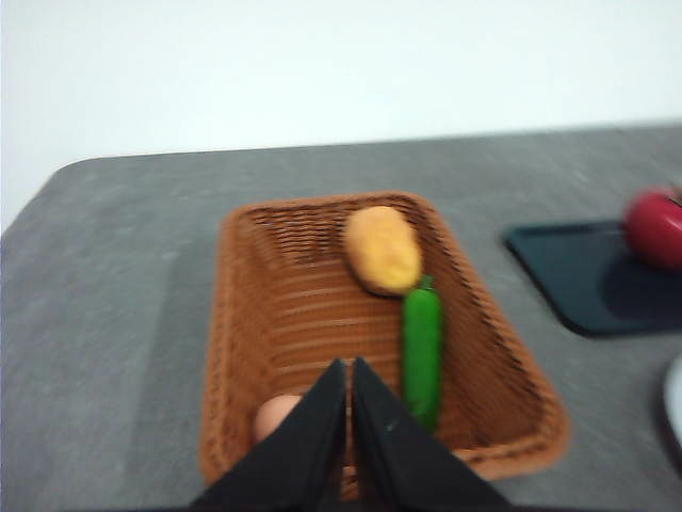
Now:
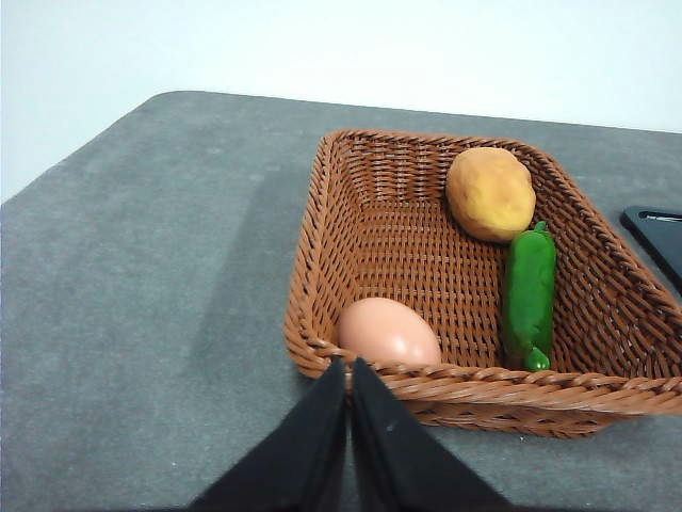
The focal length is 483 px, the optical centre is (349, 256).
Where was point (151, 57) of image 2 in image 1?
[46, 132]
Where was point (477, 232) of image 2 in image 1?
[374, 289]
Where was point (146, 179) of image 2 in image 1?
[60, 278]
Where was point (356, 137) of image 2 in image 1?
[254, 212]
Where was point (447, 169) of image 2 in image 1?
[343, 227]
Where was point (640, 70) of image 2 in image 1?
[514, 83]
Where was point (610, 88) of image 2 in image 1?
[490, 102]
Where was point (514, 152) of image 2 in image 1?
[400, 203]
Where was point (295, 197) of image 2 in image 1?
[210, 272]
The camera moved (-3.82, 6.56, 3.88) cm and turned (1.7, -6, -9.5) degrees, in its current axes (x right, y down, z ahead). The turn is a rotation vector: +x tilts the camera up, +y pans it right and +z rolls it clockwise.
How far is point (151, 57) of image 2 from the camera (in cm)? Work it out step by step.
Same point in image 1: (46, 132)
Lens distortion: small
Corrected for the turn = (46, 132) rotated by (-1.7, 6, 9.5) degrees = (136, 112)
Parallax in y = 112 − 57 = 55 px
Pixels from centre = 112 − 256 = -144 px
Depth = (focal length × move down − pixels from centre × move ahead) / parallax = (483 × 6.56 − (-144) × 3.88) / 55 = (3168.48 − (-558.72)) / 55 = 3727.2 / 55 = 67.8 cm
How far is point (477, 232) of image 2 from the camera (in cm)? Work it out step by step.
Same point in image 1: (374, 289)
Lens distortion: small
Corrected for the turn = (374, 289) rotated by (-1.7, 6, 9.5) degrees = (418, 312)
Parallax in y = 312 − 232 = 80 px
Pixels from centre = 312 − 256 = 56 px
Depth = (focal length × move down − pixels from centre × move ahead) / parallax = (483 × 6.56 − 56 × 3.88) / 80 = (3168.48 − 217.28) / 80 = 2951.2 / 80 = 36.9 cm
